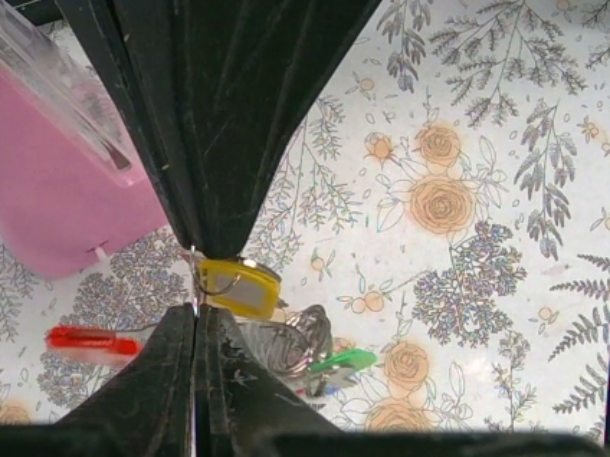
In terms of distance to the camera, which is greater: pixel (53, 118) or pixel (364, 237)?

pixel (364, 237)

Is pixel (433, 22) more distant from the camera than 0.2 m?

yes

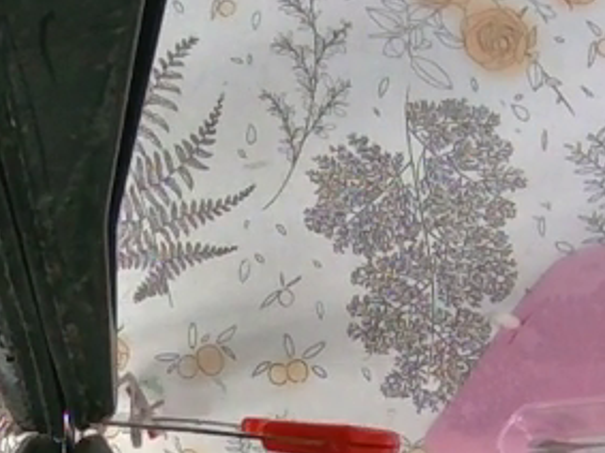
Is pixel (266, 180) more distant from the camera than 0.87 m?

no

